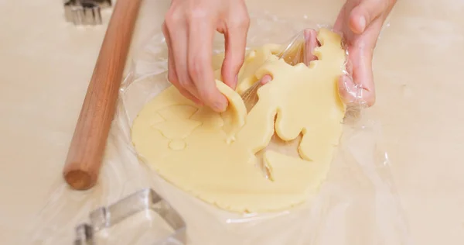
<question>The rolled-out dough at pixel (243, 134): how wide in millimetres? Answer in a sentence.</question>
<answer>It's about 175 millimetres across.</answer>
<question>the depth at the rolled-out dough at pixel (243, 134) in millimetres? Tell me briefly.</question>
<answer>Around 657 millimetres.</answer>
